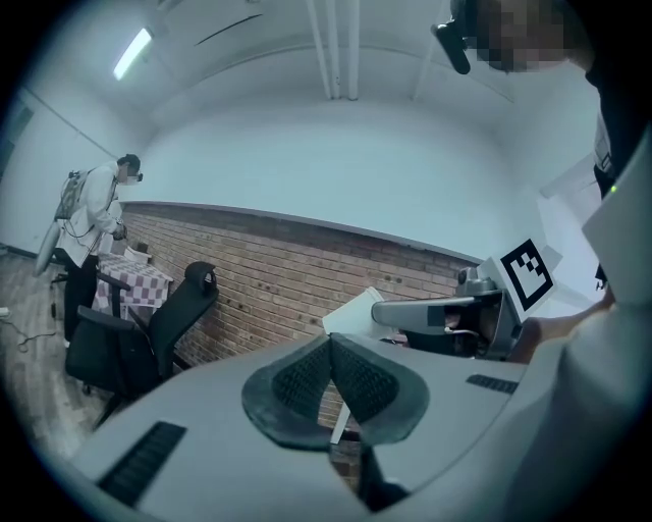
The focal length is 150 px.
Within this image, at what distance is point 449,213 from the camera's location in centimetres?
80.4

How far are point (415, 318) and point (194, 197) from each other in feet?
5.25

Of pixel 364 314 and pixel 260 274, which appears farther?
pixel 260 274

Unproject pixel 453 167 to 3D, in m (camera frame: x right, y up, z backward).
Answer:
(0.944, 0.691, -0.859)

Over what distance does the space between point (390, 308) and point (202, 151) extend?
201.4 centimetres

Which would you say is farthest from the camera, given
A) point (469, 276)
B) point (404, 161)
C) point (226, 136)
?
point (226, 136)

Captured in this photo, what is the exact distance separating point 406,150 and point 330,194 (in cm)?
68.7

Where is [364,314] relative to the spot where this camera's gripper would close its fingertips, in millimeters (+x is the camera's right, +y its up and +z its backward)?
(35, -13, -65)

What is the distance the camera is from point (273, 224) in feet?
3.37

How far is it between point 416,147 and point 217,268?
5.731 feet

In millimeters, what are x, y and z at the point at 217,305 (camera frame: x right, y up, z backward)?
(-803, -333, -952)

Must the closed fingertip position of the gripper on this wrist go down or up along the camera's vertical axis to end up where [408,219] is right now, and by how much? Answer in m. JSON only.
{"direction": "up", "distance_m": 0.285}

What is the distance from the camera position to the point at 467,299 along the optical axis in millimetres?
107

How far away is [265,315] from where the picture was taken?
916mm

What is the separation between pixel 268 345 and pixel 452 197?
5.109ft

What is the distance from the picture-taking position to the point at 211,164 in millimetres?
1044

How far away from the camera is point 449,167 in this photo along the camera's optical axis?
861 millimetres

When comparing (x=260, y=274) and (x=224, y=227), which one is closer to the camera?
(x=260, y=274)

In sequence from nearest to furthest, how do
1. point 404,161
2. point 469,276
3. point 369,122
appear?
point 469,276
point 404,161
point 369,122

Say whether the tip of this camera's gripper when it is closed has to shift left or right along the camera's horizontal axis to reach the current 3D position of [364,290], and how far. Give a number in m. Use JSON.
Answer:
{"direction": "right", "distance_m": 0.210}

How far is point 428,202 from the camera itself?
82.7 centimetres

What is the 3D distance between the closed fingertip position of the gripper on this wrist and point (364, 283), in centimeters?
83.3

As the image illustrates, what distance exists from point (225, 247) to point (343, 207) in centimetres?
90.3

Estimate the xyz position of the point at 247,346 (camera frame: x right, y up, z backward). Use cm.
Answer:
(-54.5, -58.4, -88.4)

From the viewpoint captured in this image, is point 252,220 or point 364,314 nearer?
point 364,314

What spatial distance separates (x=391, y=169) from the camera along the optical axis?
0.88 metres

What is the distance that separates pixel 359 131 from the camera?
966 mm
